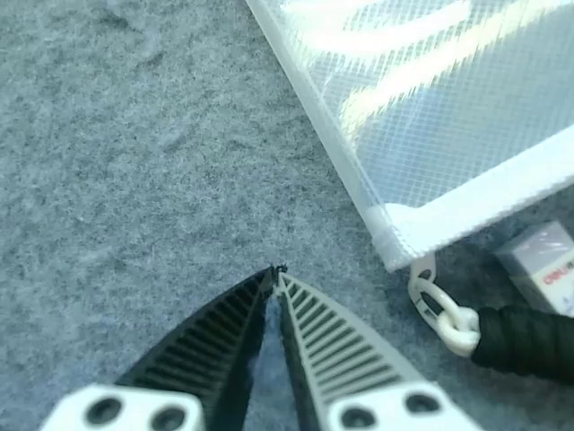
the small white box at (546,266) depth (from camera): 11 centimeters
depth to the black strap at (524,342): 10 centimeters
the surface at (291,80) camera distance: 15 centimeters
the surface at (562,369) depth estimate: 10 centimeters
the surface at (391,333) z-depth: 13 centimeters
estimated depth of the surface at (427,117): 14 centimeters
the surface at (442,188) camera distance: 13 centimeters
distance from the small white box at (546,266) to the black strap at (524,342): 2 centimeters
